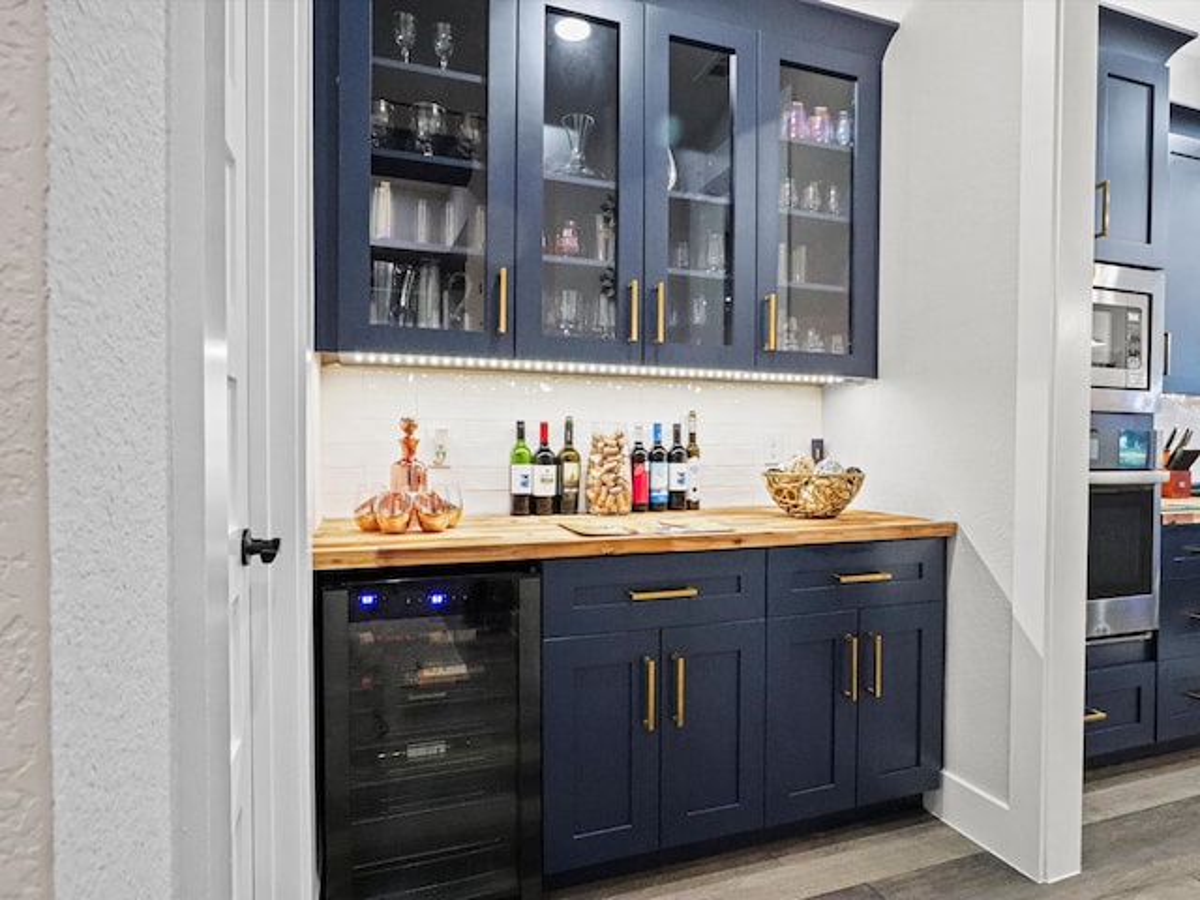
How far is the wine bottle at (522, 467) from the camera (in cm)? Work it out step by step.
Opposite edges: (522, 419), (518, 515)
True span ~ 31.5 cm
Span in the image = sqrt((522 - 518)**2 + (515 - 419)**2) = 96 px
Focal length ~ 710 px
Depth = focal length * true span / span in the image = 710 * 31.5 / 96 = 233.0 cm
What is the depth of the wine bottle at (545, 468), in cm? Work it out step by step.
Opposite edges: (545, 421), (543, 515)
True span ~ 31.2 cm
Span in the image = sqrt((545 - 543)**2 + (515 - 421)**2) = 94 px
Depth = focal length * true span / span in the image = 710 * 31.2 / 94 = 235.7 cm
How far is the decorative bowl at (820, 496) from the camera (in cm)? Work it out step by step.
Opposite edges: (764, 480), (864, 479)
True span ~ 32.8 cm
Span in the image = sqrt((864 - 764)**2 + (480 - 479)**2) = 100 px
Depth = focal length * true span / span in the image = 710 * 32.8 / 100 = 232.9 cm
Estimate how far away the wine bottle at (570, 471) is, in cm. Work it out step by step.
Opposite edges: (570, 416), (570, 514)
True span ~ 33.4 cm
Span in the image = 514 - 416 = 98 px
Depth = focal length * true span / span in the image = 710 * 33.4 / 98 = 242.0 cm
